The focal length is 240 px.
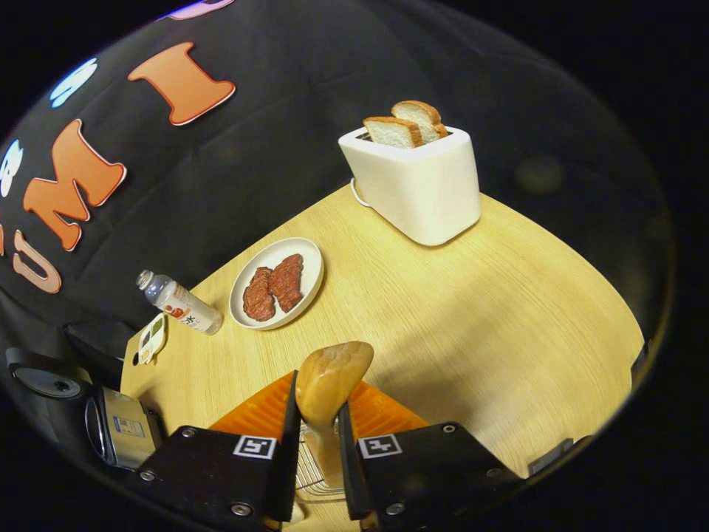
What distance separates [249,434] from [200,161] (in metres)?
0.587

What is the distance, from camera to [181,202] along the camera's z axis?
17.62 inches

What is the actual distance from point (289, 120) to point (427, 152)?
1.340 ft

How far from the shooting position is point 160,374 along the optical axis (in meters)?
0.370

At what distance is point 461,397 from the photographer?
7.43 inches

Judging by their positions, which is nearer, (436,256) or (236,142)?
(436,256)

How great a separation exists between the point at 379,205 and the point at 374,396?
325 mm

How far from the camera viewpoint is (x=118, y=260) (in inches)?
16.65

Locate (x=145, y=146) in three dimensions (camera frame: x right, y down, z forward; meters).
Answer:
(-0.459, -0.325, 0.309)

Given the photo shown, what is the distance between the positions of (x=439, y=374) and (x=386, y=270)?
0.182 m

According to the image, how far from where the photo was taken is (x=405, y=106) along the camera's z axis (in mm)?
238

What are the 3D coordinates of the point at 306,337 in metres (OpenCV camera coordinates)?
(-0.066, 0.115, 0.317)

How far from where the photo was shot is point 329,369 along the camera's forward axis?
0.100m

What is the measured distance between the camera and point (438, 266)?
31.1 centimetres

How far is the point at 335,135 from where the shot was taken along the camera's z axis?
51.5 centimetres

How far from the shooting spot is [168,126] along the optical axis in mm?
315

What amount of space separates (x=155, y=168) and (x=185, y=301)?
37.6 centimetres

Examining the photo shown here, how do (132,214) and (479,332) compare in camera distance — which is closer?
(479,332)

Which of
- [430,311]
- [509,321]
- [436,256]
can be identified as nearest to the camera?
[509,321]

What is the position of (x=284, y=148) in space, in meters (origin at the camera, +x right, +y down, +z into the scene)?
(-0.155, -0.323, 0.488)

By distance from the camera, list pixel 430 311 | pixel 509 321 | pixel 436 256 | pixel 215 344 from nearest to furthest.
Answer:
1. pixel 509 321
2. pixel 430 311
3. pixel 436 256
4. pixel 215 344

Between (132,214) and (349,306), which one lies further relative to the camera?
(132,214)

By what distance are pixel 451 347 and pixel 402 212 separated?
198mm
